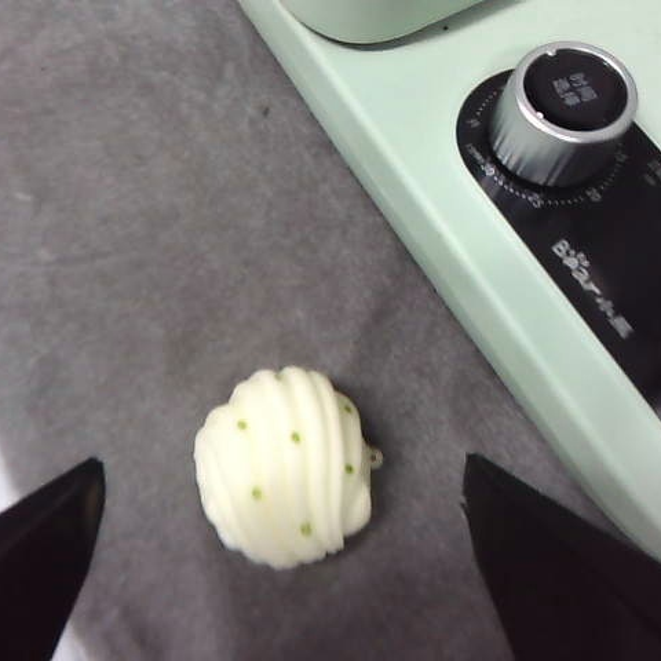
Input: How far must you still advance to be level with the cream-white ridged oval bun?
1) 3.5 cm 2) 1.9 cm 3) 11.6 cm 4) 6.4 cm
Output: 1) 3.5 cm
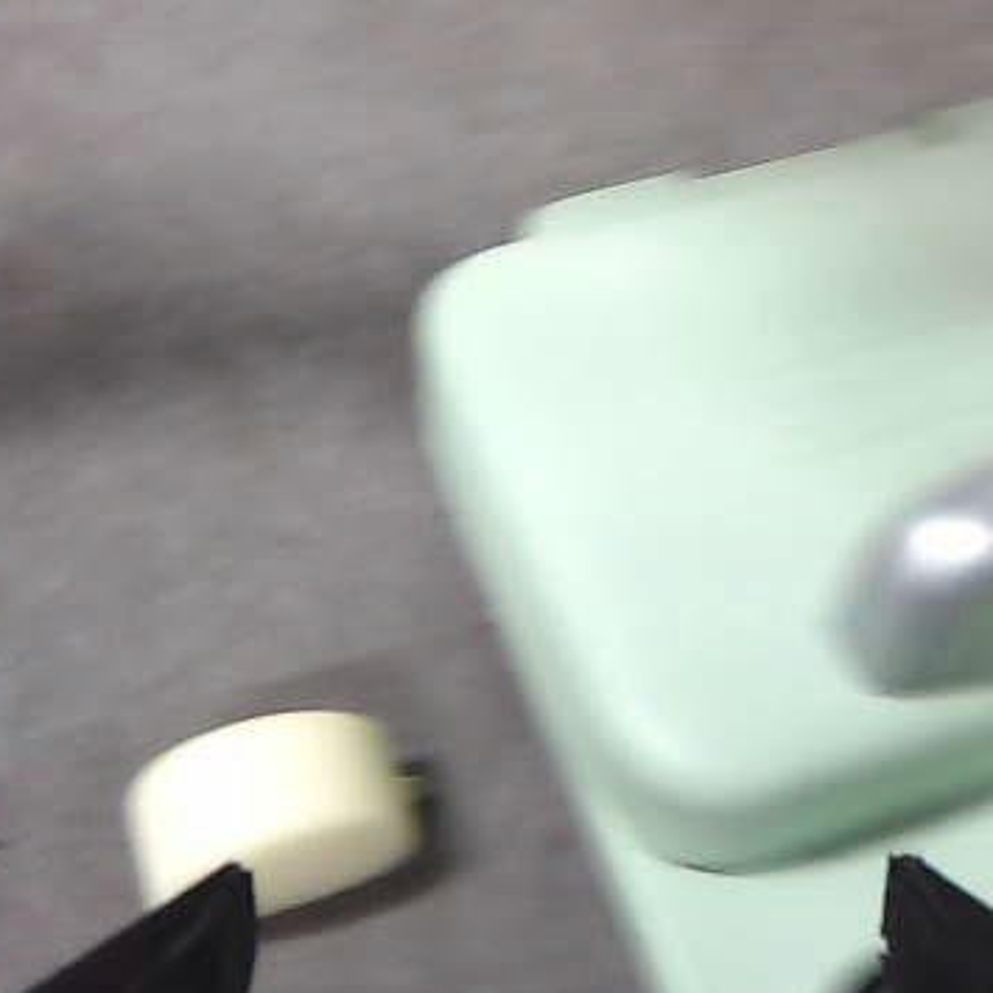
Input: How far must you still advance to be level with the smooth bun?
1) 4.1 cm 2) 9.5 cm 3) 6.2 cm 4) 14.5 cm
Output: 4) 14.5 cm
